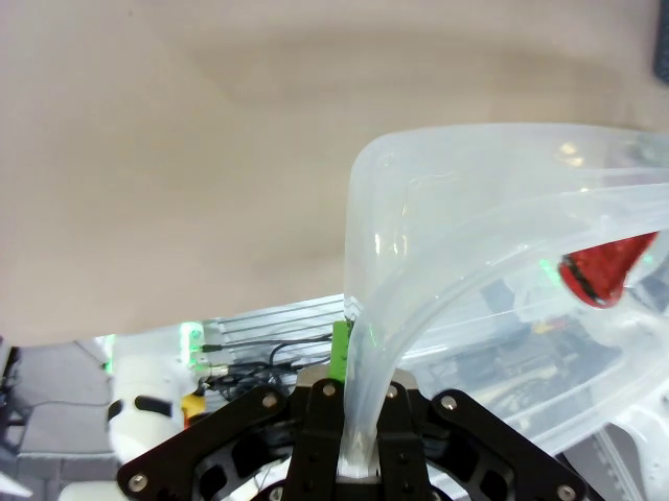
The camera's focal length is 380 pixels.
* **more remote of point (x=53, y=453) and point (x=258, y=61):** point (x=53, y=453)
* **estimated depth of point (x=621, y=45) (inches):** 12
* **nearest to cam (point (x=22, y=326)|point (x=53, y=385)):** point (x=22, y=326)
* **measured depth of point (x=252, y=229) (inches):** 14
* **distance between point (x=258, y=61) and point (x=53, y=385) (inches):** 96
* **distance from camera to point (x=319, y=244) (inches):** 16
